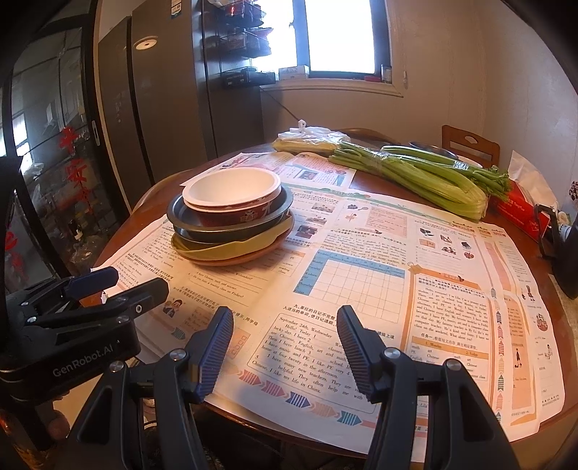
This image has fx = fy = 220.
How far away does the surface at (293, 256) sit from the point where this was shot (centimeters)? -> 26.0 centimetres
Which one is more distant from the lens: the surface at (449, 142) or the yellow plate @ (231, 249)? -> the surface at (449, 142)
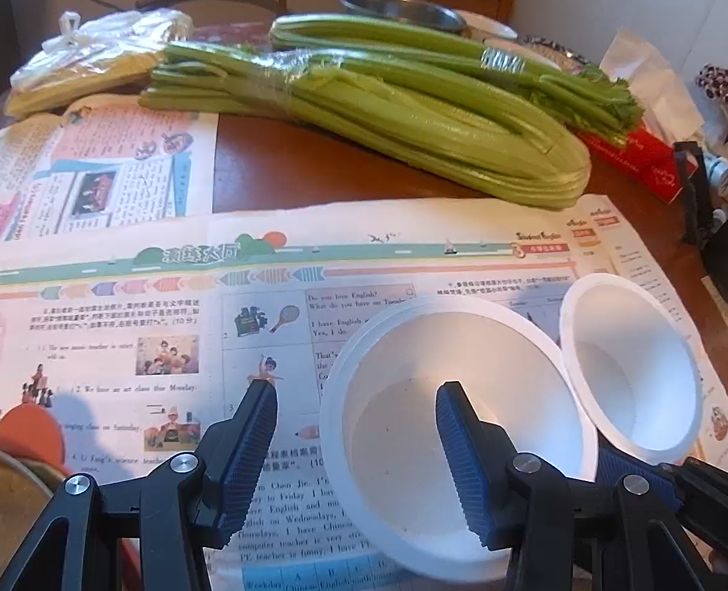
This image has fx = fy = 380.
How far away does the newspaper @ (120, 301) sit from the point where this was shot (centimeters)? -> 18.1 centimetres
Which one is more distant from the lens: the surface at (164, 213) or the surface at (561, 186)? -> the surface at (561, 186)
